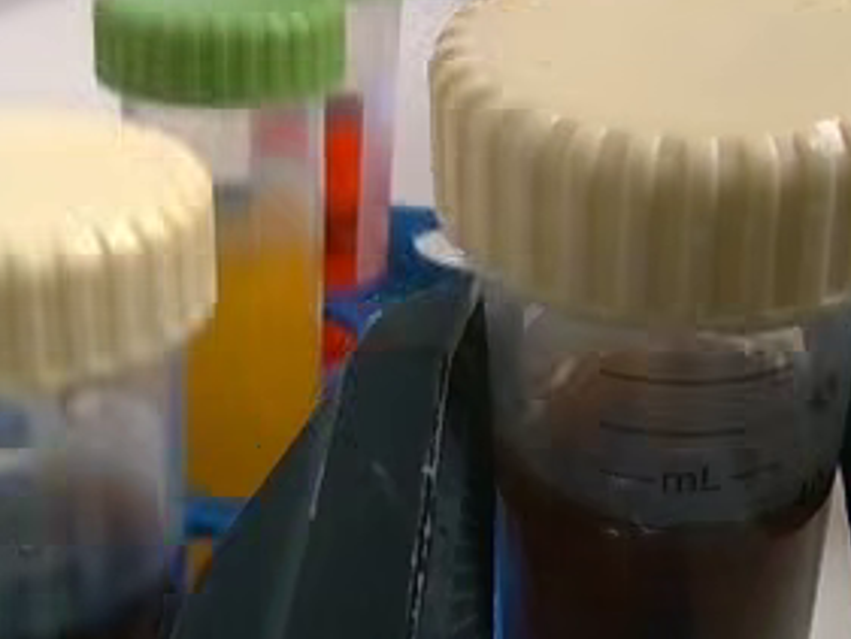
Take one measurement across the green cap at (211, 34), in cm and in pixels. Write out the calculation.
Actual size ≈ 3.4 cm
Opposite edges: (95, 34), (343, 34)
Size in the image = 343 - 95 = 248 px
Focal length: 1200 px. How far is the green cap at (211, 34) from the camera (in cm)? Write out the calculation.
Distance = focal length * actual size / size in the image = 1200 * 3.4 / 248 = 16.5 cm
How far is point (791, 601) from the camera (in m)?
0.087
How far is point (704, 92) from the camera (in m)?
0.070
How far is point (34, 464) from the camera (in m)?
0.106
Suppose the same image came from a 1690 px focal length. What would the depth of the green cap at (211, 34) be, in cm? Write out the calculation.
Distance = focal length * actual size / size in the image = 1690 * 3.4 / 248 = 23.2 cm
